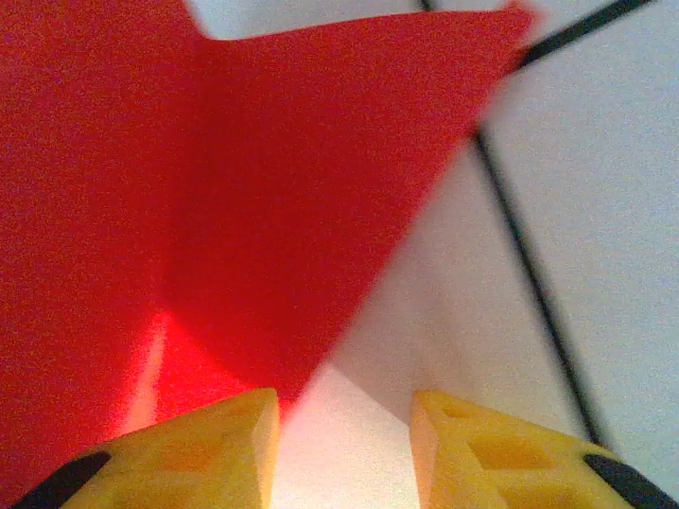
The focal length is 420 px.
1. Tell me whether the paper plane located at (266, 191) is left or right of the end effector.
left
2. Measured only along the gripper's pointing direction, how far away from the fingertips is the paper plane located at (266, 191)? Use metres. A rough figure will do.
0.04
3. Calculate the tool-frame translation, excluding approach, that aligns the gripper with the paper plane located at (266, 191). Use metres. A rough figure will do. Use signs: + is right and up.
-0.02, 0.04
